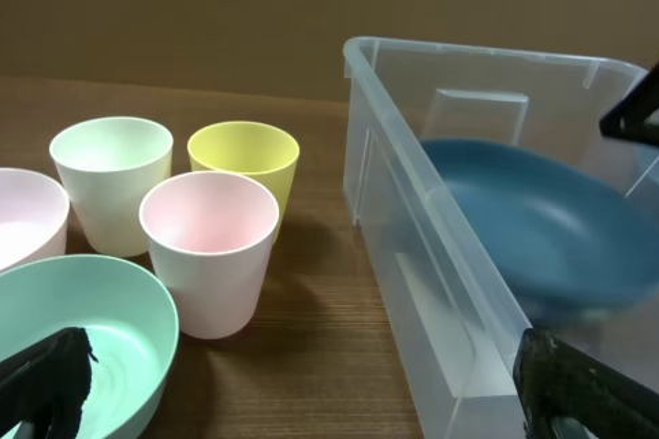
If someone looks at this photo as it is, which side, right or left, should they search for the green bowl seen at (88, 290)?
Answer: Left.
Compared with the spot now at the image centre, does the blue bowl seen at (580, 249) slip out of the picture earlier or later when the camera turns left?
Answer: Earlier.
